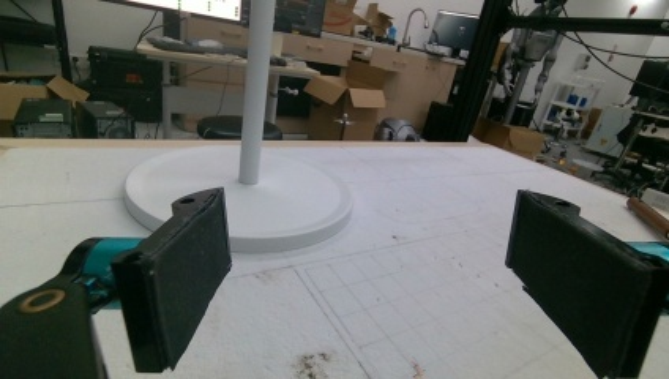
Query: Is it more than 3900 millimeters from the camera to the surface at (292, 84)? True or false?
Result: false
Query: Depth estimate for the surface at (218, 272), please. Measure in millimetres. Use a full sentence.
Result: As far as I can tell, the surface at (218, 272) is 90 millimeters from the camera.
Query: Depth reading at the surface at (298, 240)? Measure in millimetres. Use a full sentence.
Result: Relative to the camera, the surface at (298, 240) sits at a depth of 268 millimeters.
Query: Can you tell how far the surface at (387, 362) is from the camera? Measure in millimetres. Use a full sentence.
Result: The depth of the surface at (387, 362) is 184 millimeters.
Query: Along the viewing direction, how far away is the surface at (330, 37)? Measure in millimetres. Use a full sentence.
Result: The camera sees the surface at (330, 37) at a depth of 2792 millimeters.
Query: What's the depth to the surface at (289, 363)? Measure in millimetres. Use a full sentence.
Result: In this image, the depth of the surface at (289, 363) is roughly 173 millimeters.
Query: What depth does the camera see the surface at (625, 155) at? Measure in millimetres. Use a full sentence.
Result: The surface at (625, 155) lies at roughly 3431 millimeters from the camera.
